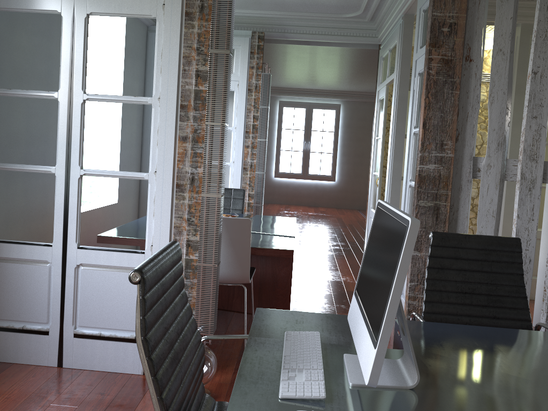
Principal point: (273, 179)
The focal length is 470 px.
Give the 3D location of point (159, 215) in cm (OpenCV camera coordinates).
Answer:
(-66, 21, 271)

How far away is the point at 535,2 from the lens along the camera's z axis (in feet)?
15.2

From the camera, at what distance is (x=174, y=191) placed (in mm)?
2708

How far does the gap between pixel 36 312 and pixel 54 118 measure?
1.15m

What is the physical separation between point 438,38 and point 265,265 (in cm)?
222

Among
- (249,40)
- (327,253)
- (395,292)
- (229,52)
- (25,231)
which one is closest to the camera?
(395,292)

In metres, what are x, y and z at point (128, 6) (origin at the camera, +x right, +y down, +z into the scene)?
(-0.82, -0.97, 2.66)

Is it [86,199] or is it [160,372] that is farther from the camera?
[86,199]

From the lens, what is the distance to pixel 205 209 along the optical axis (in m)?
2.65

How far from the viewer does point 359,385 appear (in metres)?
1.28

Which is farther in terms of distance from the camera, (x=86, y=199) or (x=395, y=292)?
(x=86, y=199)

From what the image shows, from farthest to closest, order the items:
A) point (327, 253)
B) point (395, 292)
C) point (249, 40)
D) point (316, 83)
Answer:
1. point (316, 83)
2. point (327, 253)
3. point (249, 40)
4. point (395, 292)

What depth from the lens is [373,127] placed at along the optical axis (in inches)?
245

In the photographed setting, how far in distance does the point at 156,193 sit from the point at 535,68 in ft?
7.08

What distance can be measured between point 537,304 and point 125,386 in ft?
11.1

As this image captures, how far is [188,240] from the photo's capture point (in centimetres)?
269

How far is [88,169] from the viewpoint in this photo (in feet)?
8.98

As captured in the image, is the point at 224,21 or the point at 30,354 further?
the point at 30,354

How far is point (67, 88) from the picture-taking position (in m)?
2.71

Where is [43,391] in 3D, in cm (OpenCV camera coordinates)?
(-123, 113, 253)

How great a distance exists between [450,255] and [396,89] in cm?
284

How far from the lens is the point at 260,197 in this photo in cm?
582

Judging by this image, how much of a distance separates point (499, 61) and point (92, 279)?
257 cm
